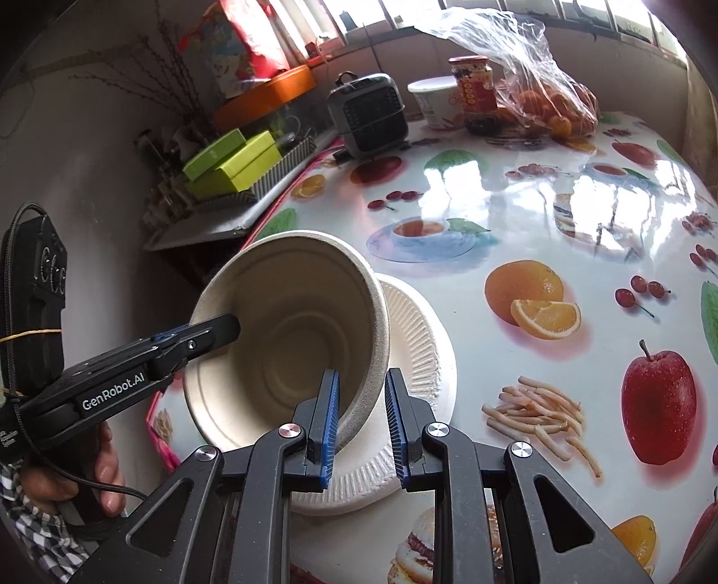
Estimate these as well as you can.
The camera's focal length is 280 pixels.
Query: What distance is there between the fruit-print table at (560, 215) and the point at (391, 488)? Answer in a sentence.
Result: The fruit-print table at (560, 215) and the point at (391, 488) sit about 10.7 inches from each other.
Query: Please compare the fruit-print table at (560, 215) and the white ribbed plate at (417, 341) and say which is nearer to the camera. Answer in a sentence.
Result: Weighing the fruit-print table at (560, 215) against the white ribbed plate at (417, 341) for camera distance, the nearer is the white ribbed plate.
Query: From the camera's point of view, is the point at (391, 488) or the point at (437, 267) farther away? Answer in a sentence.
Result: Given the point at (437, 267) and the point at (391, 488), the farther one from the lens is the point at (437, 267).
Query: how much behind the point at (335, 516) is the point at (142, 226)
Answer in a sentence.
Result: The difference in camera distance, the point at (142, 226) minus the point at (335, 516), is 26.2 inches.
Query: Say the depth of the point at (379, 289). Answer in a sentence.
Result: The z-distance from the camera to the point at (379, 289) is 4.8 inches.
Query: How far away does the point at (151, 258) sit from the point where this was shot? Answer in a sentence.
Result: Along the camera's viewing axis, the point at (151, 258) is 34.0 inches out.
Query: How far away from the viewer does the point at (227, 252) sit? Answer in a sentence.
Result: The point at (227, 252) is at a depth of 37.6 inches.
